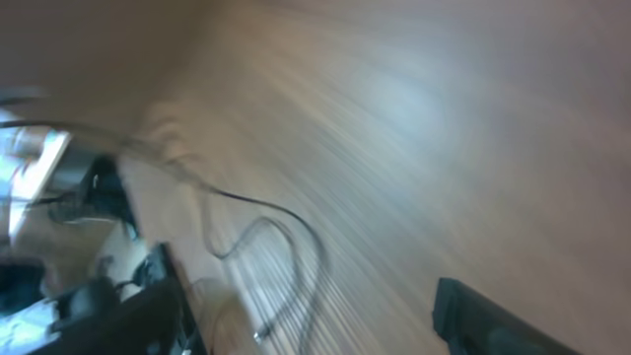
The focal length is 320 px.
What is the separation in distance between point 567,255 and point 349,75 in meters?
0.310

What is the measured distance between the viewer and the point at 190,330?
1.559 ft

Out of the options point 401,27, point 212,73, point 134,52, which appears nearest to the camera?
point 401,27

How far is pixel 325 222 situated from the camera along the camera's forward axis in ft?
1.279

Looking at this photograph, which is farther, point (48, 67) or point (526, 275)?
point (48, 67)

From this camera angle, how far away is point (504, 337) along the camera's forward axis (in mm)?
64

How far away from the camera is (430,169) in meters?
0.329

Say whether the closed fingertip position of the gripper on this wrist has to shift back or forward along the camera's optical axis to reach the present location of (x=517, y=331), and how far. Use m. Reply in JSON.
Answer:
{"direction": "back", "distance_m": 0.032}

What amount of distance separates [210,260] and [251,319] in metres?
0.130

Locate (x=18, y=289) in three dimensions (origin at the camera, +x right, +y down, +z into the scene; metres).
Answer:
(-1.731, 0.664, 1.867)

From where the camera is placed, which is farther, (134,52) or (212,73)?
(134,52)

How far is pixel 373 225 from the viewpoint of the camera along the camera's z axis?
350 mm

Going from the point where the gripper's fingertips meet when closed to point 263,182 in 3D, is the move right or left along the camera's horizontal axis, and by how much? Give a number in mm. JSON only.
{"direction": "left", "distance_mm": 72}

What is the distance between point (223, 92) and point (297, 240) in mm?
353

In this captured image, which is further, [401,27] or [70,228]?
[70,228]

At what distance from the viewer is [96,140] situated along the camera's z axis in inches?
31.71

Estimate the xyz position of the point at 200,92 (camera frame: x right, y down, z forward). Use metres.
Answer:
(-0.235, -0.178, 0.670)

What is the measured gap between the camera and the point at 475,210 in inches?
11.52

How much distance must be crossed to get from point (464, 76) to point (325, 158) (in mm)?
184

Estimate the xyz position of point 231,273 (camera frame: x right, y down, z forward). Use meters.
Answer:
(-0.118, 0.141, 0.465)

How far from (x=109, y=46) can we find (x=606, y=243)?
2.911ft

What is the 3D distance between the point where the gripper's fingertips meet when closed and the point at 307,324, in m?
0.303

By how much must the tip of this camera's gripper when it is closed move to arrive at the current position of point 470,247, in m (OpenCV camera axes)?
(0.143, 0.029, 0.192)

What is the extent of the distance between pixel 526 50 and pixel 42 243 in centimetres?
300.0

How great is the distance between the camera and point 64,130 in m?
0.757

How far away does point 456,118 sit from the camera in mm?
326

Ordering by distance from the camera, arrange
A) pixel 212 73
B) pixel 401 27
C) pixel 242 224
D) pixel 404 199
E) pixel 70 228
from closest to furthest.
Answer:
1. pixel 404 199
2. pixel 401 27
3. pixel 242 224
4. pixel 212 73
5. pixel 70 228
